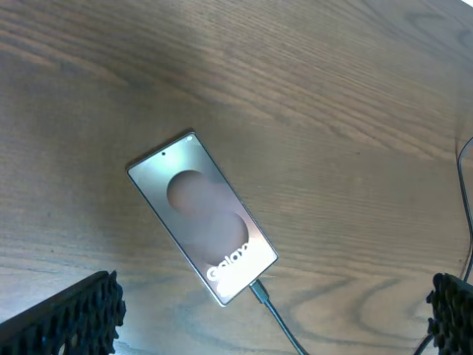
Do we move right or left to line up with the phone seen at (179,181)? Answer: Left
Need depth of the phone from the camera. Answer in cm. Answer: Approximately 31.9 cm
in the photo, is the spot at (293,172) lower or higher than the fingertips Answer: Higher
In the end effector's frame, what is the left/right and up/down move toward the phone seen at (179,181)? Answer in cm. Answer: 10.2 cm left; 7.2 cm down
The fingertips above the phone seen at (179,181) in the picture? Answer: No
